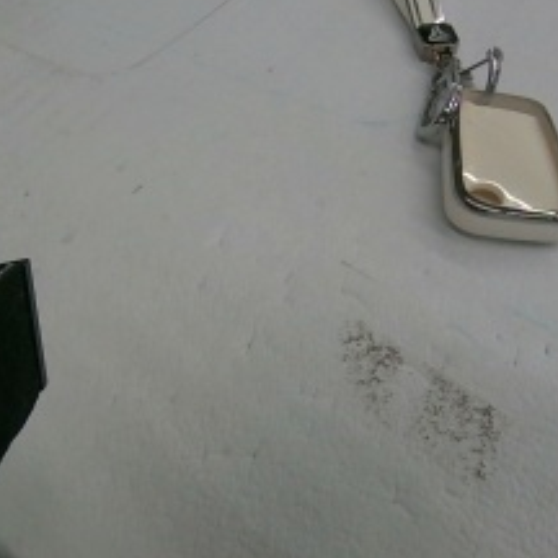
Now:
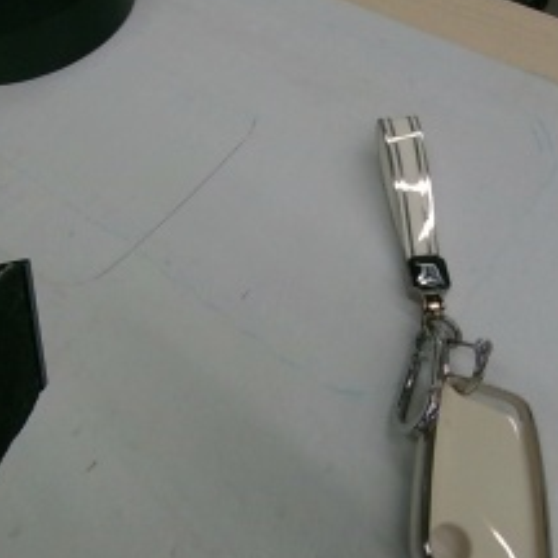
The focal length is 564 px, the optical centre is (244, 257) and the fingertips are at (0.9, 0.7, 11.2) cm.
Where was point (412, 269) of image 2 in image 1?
[421, 33]
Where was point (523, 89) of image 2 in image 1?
out of view
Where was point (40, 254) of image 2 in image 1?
[76, 57]
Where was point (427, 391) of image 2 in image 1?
[447, 97]
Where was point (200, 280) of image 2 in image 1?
[227, 63]
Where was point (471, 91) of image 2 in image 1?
out of view
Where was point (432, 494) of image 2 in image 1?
[463, 166]
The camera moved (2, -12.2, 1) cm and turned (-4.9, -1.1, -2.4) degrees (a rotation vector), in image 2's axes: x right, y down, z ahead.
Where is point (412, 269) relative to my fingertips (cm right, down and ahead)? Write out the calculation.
Same point in image 1: (421, 33)
Lens distortion: small
Corrected for the turn = (421, 33) rotated by (4.9, 1.1, 2.4) degrees = (451, -18)
Shift in y = -18 - 269 = -287 px
Pixels from centre = -18 - 257 = -275 px
Depth = (focal length * move down - pixels from centre * move ahead) / shift = (564 * (-12.2) - (-275) * 1) / (-287) = (-6880.8 - (-275)) / (-287) = -6605.8 / (-287) = 23.0 cm
Right of the camera = (x - centre x) * depth / focal length = (412 - 244) * 23.0 / 564 = 6.9 cm
Down from the camera = (y - centre y) * depth / focal length = (269 - 257) * 23.0 / 564 = 0.5 cm
Offset = (right, down, depth) - fingertips = (6.9, 0.5, 23.0) - (0.9, 0.7, 11.2) = (6.0, -0.2, 11.8) cm
Between the fingers? no
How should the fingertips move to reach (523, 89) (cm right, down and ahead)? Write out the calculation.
Same point in image 1: out of view, so can't triangulate
Depth: about 28.9 cm
Right of the camera = (x - centre x) * depth / focal length = (523 - 244) * 28.9 / 564 = 14.3 cm
Down from the camera = (y - centre y) * depth / focal length = (89 - 257) * 28.9 / 564 = -8.6 cm
Offset = (right, down, depth) - fingertips = (14.3, -8.6, 28.9) - (0.9, 0.7, 11.2) = (13.4, -9.3, 17.7) cm
Between the fingers? no
